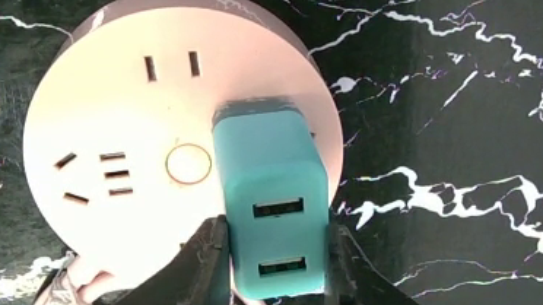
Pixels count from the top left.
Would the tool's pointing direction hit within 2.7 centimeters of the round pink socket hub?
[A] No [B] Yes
[A] No
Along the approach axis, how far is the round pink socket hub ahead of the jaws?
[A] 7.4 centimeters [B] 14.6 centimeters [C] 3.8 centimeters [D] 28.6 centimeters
[C] 3.8 centimeters
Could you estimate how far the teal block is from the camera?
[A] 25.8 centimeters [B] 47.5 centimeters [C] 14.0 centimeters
[C] 14.0 centimeters
